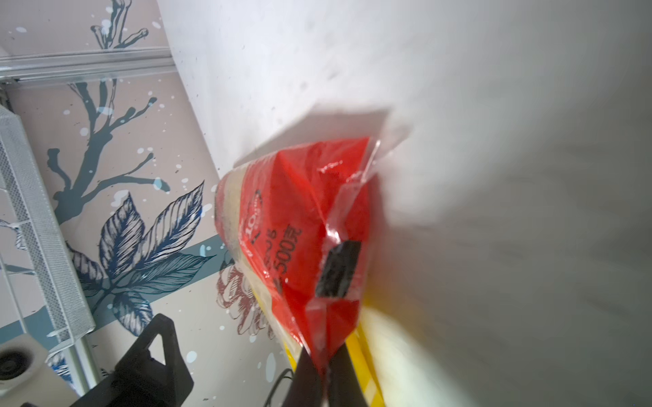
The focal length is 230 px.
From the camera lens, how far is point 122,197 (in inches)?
21.59

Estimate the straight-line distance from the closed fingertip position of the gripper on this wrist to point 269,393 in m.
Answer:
0.685

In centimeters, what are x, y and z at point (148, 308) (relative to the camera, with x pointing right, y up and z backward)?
(-41.3, -23.8, -53.6)

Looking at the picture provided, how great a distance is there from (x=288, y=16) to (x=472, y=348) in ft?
0.366

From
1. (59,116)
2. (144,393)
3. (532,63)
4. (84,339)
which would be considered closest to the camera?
(532,63)

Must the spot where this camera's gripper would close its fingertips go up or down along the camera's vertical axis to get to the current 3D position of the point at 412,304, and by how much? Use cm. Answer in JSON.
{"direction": "up", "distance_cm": 1.8}

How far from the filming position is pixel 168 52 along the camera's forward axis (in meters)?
0.605

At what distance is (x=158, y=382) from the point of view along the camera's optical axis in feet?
0.651

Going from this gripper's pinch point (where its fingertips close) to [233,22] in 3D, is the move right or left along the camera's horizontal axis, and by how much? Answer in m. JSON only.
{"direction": "left", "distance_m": 0.050}

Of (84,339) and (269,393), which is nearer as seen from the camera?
(84,339)

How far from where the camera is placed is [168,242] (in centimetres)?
57.0

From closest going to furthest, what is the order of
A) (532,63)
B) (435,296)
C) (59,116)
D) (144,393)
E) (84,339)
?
(532,63), (435,296), (144,393), (84,339), (59,116)

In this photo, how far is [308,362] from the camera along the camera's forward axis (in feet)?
0.232

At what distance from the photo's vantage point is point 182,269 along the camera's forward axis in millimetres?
573

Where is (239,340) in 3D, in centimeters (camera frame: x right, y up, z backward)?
(-22.2, -34.4, -59.7)

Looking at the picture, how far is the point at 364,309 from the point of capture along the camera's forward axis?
110 millimetres

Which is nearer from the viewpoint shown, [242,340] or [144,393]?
[144,393]

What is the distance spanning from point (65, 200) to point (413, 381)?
29.25 inches

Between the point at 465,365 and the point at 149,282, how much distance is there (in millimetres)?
676

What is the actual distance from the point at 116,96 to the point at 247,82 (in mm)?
665

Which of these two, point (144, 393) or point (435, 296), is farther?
point (144, 393)

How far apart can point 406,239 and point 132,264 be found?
2.232 ft

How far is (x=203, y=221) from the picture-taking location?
60.7 centimetres

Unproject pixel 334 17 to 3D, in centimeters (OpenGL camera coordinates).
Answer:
(0.3, 4.6, -6.1)

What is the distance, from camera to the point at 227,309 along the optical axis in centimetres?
59.7

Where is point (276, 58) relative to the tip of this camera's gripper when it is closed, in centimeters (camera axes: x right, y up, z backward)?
(-1.9, 10.7, -0.3)
